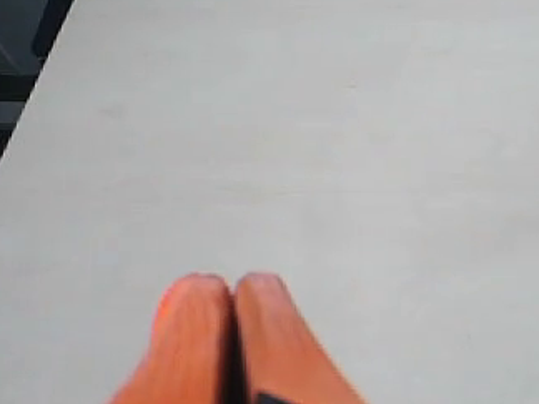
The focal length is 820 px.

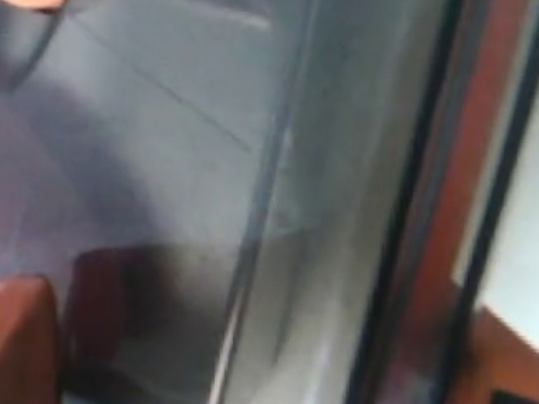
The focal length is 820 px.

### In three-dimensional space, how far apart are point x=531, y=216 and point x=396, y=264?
~0.072 meters

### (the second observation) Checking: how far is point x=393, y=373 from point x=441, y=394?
I'd say 0.011 meters.

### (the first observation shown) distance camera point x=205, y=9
0.648 meters or so.

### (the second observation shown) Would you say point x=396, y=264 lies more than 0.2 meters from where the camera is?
No.

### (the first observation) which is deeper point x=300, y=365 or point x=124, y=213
Looks like point x=124, y=213.

